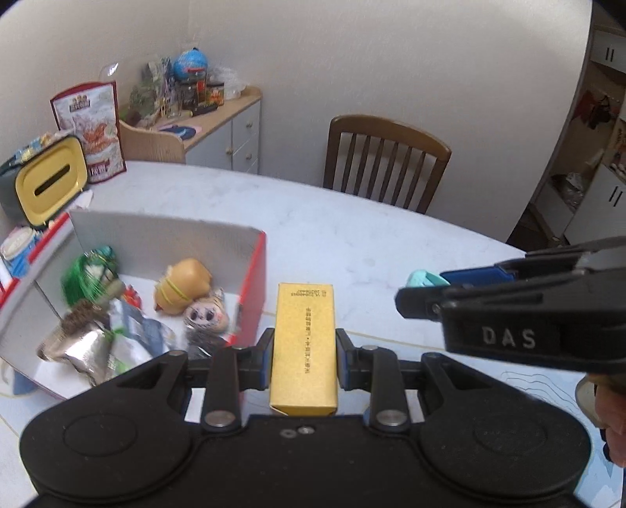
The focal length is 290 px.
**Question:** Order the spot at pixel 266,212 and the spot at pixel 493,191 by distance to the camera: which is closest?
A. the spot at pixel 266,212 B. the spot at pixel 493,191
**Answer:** A

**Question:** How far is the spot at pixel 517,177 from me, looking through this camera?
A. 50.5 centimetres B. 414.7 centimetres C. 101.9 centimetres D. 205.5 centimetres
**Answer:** C

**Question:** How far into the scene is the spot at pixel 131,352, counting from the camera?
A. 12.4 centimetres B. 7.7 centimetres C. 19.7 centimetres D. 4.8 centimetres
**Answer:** C

